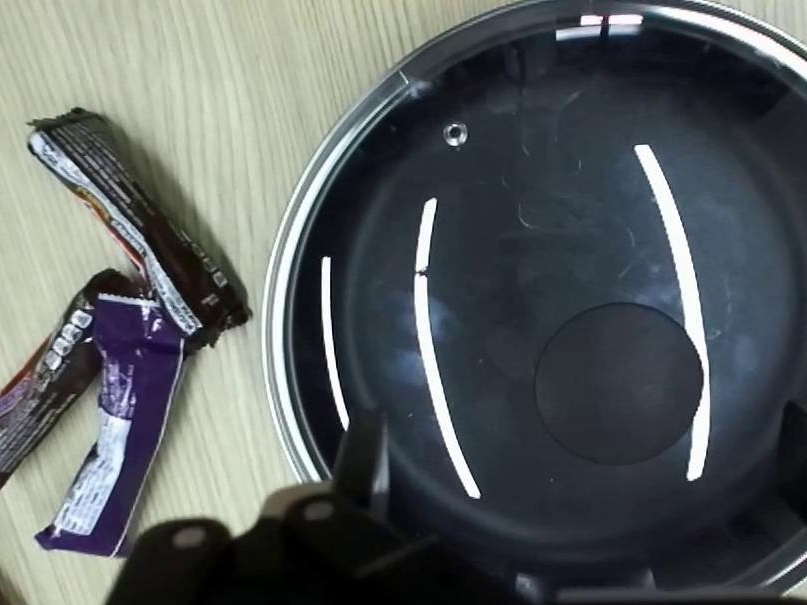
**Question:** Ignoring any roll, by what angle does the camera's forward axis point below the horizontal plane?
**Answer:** Approx. 79°

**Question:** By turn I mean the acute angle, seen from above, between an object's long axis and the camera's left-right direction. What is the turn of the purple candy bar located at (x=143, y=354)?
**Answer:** Approx. 72°

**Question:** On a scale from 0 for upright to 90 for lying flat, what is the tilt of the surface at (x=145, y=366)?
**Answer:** Approx. 61°

